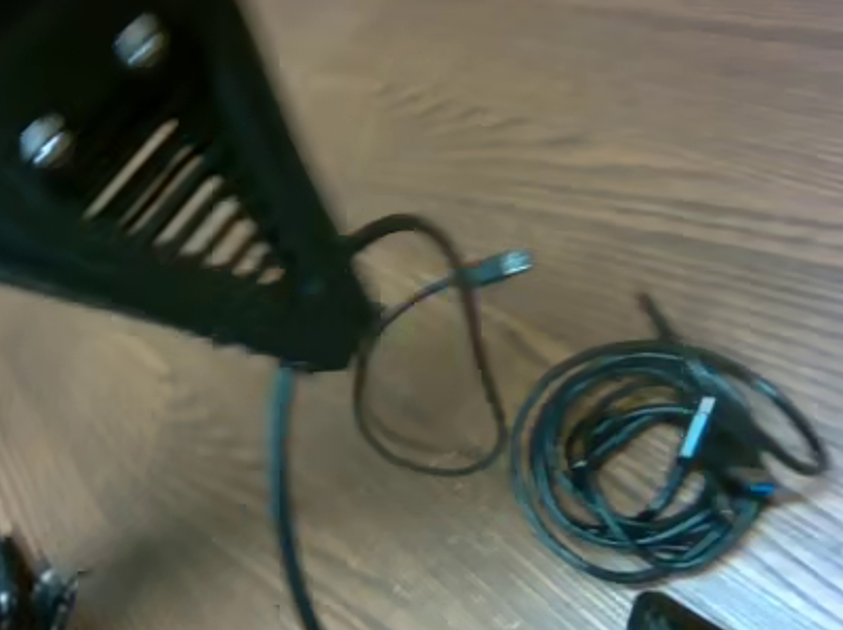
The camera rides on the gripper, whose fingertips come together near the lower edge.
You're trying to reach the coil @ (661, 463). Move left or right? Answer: right
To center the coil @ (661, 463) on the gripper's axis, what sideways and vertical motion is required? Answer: Right: 0.150 metres, then down: 0.100 metres
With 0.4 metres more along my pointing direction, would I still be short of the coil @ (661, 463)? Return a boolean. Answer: False
